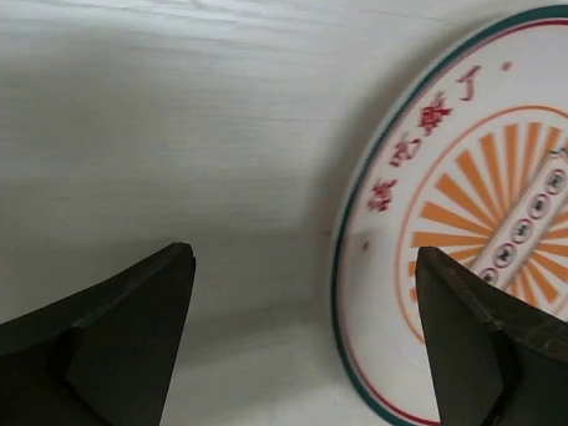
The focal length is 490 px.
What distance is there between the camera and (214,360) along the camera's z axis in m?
0.174

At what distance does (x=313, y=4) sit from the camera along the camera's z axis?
0.476ft

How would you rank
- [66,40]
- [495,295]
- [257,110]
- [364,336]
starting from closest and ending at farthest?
1. [495,295]
2. [66,40]
3. [257,110]
4. [364,336]

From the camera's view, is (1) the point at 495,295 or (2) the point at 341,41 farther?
(2) the point at 341,41

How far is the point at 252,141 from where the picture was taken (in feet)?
0.501

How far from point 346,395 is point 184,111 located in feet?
0.430

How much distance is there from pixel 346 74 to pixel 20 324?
0.114m

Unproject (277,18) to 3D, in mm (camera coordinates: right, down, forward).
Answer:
(-2, -57, 143)

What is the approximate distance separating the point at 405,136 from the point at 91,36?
0.098 metres

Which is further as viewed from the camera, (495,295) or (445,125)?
(445,125)

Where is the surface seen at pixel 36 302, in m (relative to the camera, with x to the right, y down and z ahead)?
(-0.071, 0.026, 0.147)

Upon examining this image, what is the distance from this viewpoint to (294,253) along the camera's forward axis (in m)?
0.171

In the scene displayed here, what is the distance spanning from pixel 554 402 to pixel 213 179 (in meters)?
0.115

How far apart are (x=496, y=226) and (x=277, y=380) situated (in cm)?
10.7

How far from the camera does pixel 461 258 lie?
0.195m

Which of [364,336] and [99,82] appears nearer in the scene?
[99,82]

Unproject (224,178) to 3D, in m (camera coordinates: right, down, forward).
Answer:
(-0.018, -0.011, 0.154)

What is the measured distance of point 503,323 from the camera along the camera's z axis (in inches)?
3.26

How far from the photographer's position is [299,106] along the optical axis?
15.4 centimetres

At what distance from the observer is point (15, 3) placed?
0.122 metres

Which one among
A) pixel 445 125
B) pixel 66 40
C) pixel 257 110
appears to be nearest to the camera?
pixel 66 40

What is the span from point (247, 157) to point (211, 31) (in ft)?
0.126

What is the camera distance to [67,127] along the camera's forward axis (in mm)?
134
